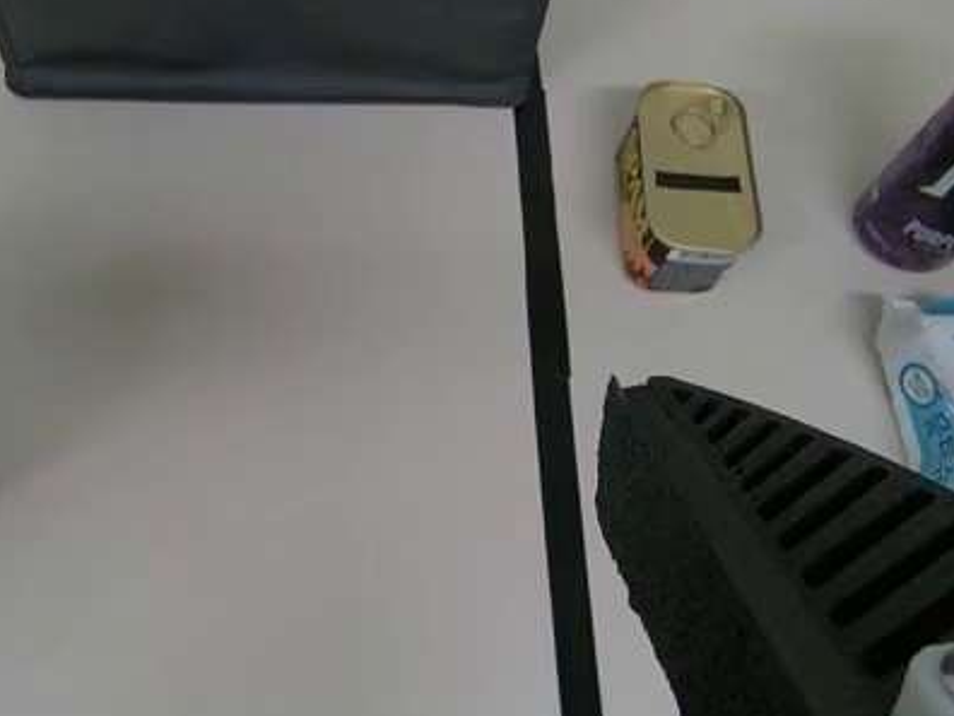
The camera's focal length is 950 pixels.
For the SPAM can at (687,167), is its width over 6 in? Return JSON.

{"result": false}

